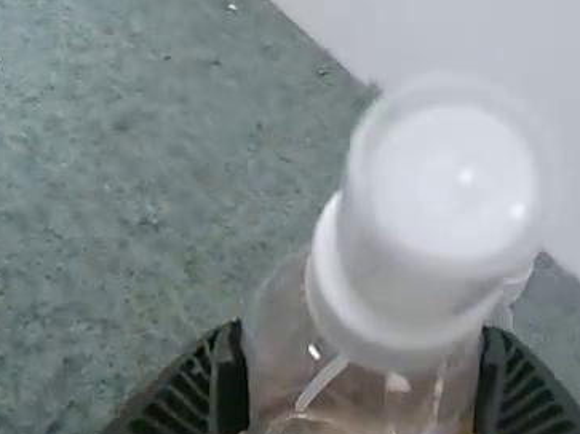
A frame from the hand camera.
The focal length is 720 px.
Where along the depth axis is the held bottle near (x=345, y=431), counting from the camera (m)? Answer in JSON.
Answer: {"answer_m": 0.129}
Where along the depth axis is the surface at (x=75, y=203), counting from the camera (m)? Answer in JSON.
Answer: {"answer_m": 0.392}
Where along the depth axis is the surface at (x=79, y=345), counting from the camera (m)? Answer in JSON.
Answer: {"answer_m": 0.330}
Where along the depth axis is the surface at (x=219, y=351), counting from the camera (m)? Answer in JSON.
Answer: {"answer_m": 0.119}
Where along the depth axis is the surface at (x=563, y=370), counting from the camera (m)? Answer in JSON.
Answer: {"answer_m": 0.407}
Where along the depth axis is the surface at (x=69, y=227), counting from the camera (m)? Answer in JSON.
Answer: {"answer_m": 0.379}
